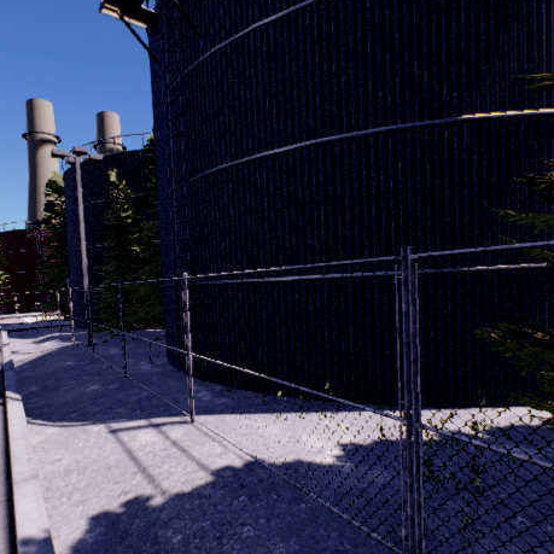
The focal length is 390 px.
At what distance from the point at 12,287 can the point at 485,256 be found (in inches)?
2451

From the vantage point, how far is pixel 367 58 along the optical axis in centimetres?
895

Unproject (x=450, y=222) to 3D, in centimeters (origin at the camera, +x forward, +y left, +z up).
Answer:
(866, -359, 110)

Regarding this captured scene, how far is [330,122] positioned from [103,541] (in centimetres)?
893

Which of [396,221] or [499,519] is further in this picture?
[396,221]

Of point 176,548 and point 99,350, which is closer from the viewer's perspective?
point 176,548

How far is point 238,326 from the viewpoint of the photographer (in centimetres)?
1035

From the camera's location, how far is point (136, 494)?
5.46 m

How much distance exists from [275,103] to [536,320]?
754cm

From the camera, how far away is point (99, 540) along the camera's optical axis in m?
4.55

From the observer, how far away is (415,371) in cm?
374

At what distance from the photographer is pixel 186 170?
1106cm

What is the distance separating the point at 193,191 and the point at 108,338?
14.3 metres

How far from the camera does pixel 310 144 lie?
9276mm

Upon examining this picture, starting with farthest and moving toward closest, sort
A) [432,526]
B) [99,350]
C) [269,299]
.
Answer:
[99,350]
[269,299]
[432,526]

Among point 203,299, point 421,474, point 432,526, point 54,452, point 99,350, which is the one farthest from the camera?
point 99,350

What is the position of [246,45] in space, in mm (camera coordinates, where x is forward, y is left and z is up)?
(10051, 822, 5753)

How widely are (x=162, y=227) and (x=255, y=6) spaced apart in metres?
7.27

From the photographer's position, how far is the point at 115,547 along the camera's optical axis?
4410 millimetres

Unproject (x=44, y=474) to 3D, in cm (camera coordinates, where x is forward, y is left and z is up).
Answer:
(623, 414, -351)

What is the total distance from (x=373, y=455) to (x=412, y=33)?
845cm

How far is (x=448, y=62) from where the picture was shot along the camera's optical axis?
870 centimetres

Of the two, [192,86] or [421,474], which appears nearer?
[421,474]
